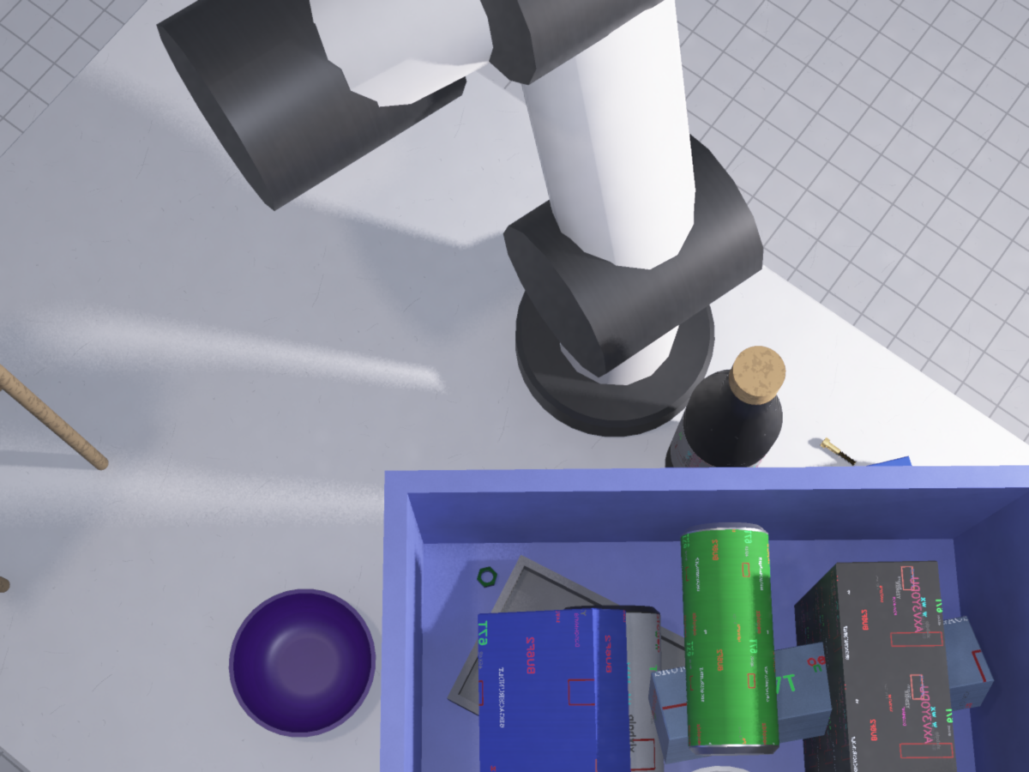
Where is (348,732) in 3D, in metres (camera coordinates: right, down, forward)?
(-0.113, 0.236, 0.987)

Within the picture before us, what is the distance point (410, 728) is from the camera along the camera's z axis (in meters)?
0.870

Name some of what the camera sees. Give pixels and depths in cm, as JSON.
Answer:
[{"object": "bowl", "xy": [302, 662], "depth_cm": 99.6}, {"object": "bottle", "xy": [731, 414], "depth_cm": 86.1}]

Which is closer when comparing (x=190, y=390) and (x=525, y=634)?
(x=525, y=634)

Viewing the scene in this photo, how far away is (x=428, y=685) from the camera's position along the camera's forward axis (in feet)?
3.257

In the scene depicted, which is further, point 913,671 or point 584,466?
point 584,466

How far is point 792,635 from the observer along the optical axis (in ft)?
3.291

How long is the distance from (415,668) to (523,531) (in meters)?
0.121

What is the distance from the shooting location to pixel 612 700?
87.6 centimetres

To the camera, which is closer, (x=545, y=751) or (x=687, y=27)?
(x=545, y=751)

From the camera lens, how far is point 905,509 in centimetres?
92.4

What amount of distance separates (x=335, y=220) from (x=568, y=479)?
0.336 metres

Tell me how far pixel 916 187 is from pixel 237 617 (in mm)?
1243

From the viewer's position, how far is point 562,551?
3.345ft

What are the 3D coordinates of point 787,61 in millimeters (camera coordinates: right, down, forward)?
(372, -442, 1978)

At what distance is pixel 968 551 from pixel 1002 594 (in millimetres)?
71

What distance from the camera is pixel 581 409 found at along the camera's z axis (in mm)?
1016

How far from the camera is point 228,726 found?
988 mm
